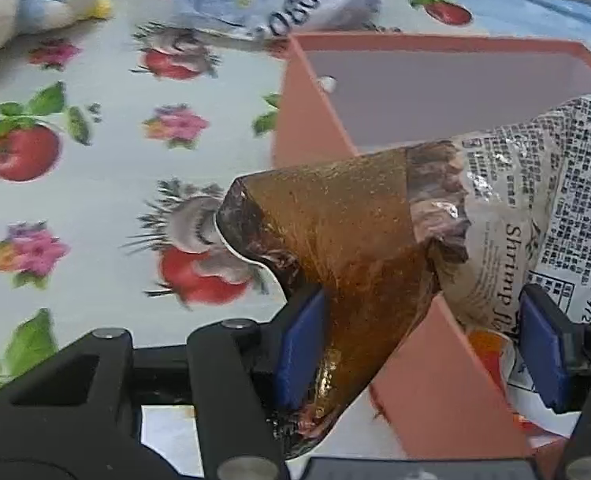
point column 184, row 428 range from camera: 13.3 in.
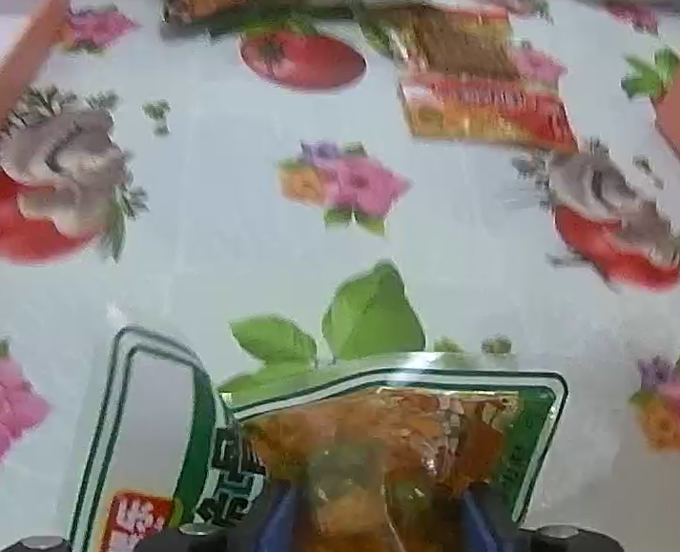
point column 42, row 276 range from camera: 9.8 in.
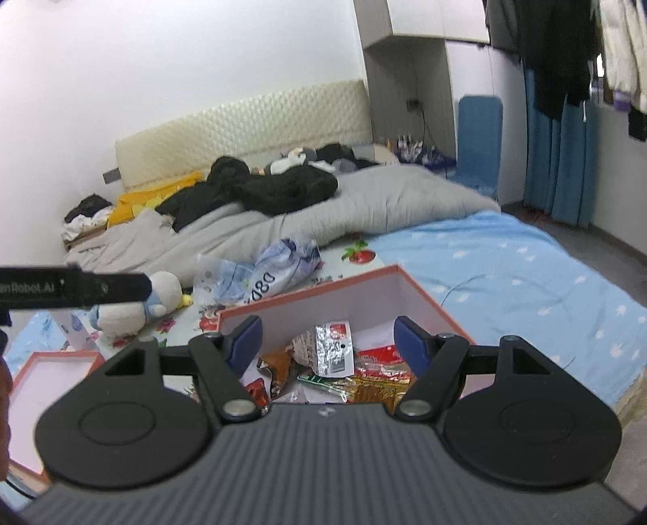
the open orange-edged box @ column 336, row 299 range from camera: 19.6 in.
